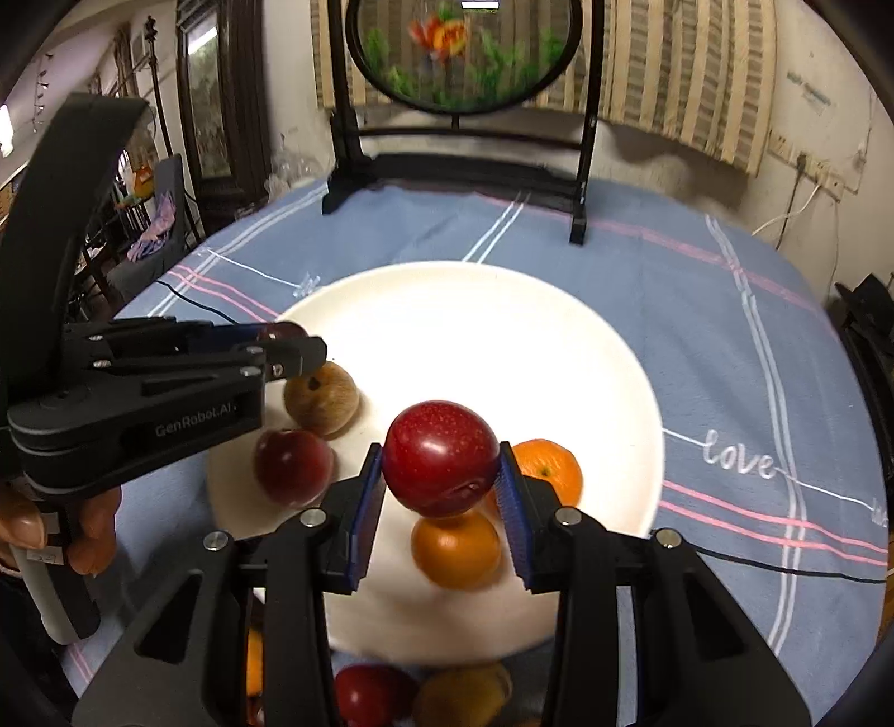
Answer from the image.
need width of the red apple at (439, 453)
A rough figure will do. -> 4 centimeters
What is the true 3D distance from the red apple at (439, 453) to the brown fruit at (321, 400)? A rough figure will do. -> 10 centimeters
